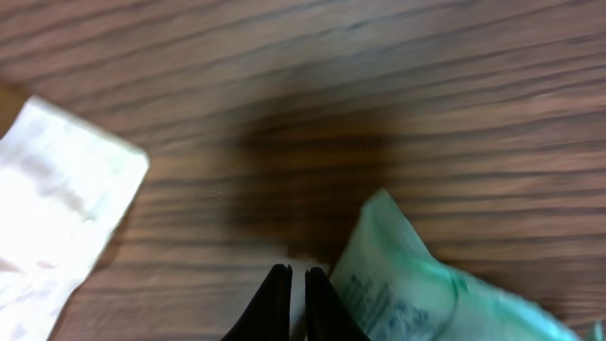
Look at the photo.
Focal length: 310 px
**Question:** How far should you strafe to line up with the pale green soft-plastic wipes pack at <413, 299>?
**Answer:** right 1.5in

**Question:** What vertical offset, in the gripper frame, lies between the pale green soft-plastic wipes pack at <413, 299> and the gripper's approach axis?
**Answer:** down 0.4in

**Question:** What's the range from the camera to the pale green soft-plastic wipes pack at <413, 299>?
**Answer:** around 4.0in

